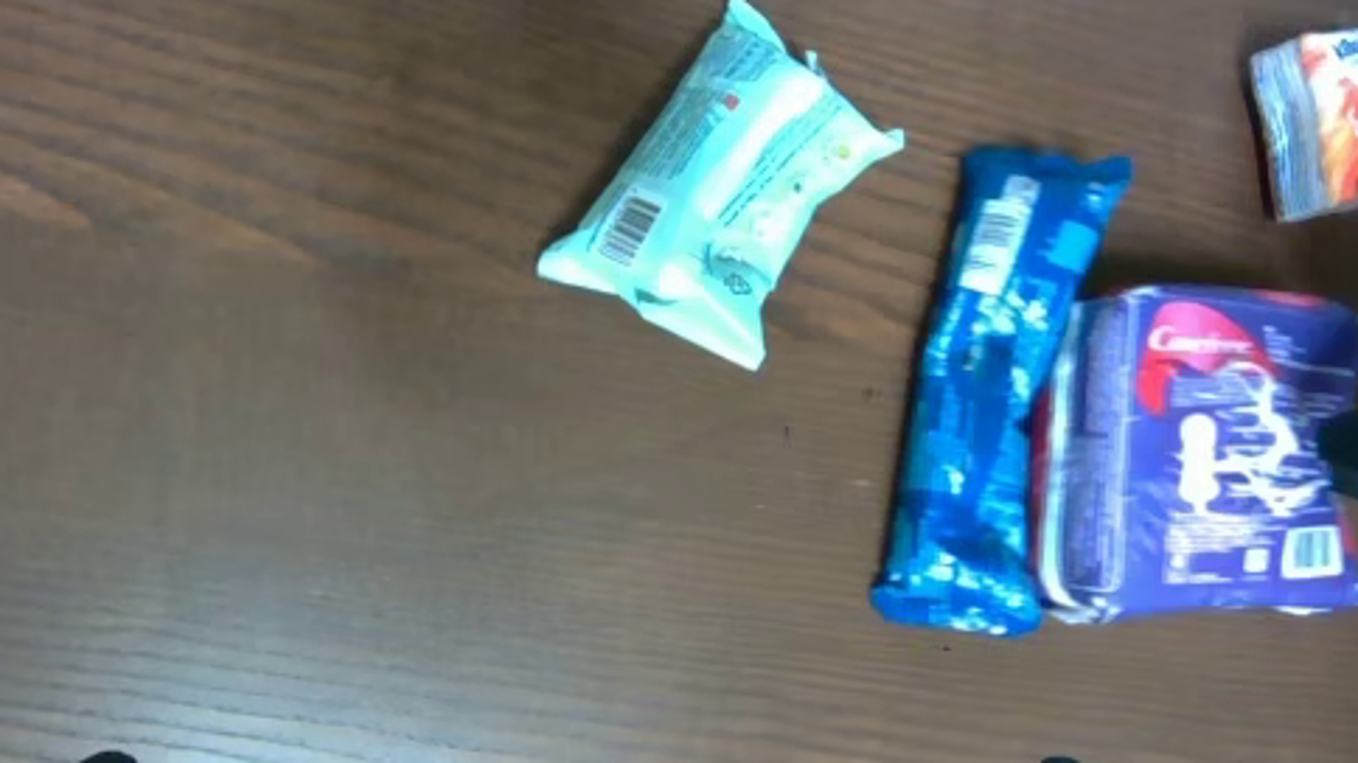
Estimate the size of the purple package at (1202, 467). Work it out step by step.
Real size ≈ 11.7 cm
Edges: (1202, 287), (1202, 607)
Apparent size = 607 − 287 = 320 px
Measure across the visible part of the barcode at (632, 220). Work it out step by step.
Real size ≈ 2.3 cm
Edges: (614, 258), (644, 198)
Apparent size = √((644 − 614)² + (258 − 198)²) = 67 px
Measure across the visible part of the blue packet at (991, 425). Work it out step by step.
Real size ≈ 18.7 cm
Edges: (951, 627), (1047, 154)
Apparent size = √((1047 − 951)² + (627 − 154)²) = 483 px
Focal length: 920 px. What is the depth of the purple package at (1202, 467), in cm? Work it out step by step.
Depth = focal length × real size / apparent size = 920 × 11.7 / 320 = 33.6 cm
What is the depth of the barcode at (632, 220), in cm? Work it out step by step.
Depth = focal length × real size / apparent size = 920 × 2.3 / 67 = 31.6 cm
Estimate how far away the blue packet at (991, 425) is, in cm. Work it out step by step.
Depth = focal length × real size / apparent size = 920 × 18.7 / 483 = 35.6 cm
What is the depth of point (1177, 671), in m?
0.392
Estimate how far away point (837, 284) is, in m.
0.359
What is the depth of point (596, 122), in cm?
33.9
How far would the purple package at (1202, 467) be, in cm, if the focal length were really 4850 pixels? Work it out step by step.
Depth = focal length × real size / apparent size = 4850 × 11.7 / 320 = 177.3 cm
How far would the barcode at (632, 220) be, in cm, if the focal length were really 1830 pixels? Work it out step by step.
Depth = focal length × real size / apparent size = 1830 × 2.3 / 67 = 62.8 cm
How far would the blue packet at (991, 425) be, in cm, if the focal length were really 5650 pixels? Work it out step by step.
Depth = focal length × real size / apparent size = 5650 × 18.7 / 483 = 218.7 cm
